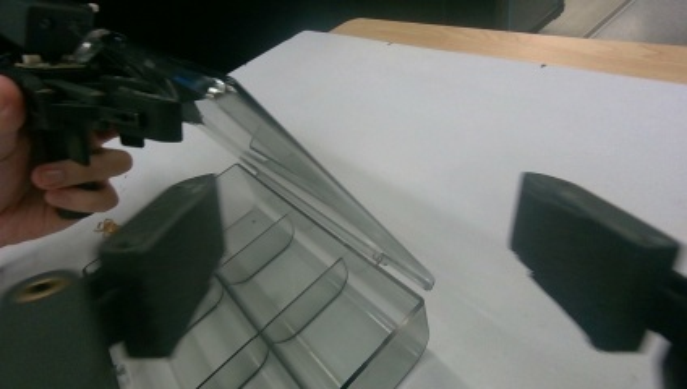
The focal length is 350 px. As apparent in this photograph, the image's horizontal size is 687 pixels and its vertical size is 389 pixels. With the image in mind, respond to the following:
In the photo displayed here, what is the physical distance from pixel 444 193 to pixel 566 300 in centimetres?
17.6

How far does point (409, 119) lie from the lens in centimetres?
32.9

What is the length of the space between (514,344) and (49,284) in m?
0.182

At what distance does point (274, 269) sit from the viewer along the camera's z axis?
9.48 inches

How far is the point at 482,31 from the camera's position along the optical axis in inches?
18.32

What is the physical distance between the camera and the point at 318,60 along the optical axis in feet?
1.595

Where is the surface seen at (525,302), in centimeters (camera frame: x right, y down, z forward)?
(9.5, 5.6, 18.2)

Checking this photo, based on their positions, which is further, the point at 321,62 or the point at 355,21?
the point at 355,21

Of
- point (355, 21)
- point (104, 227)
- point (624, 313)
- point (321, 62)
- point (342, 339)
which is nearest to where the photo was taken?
point (624, 313)

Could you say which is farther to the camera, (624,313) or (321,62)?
(321,62)

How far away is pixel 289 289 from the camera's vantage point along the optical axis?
22.6cm

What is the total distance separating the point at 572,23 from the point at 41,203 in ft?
7.035

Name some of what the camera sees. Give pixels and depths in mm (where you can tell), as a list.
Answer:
- lid (300,177)
- box (282,308): 216 mm

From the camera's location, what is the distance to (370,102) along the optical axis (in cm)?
36.8

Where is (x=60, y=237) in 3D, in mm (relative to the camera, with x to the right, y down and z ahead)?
(-273, 42, 338)

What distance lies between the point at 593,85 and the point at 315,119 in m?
0.254

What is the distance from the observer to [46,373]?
0.044 meters

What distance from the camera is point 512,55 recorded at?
0.399 meters
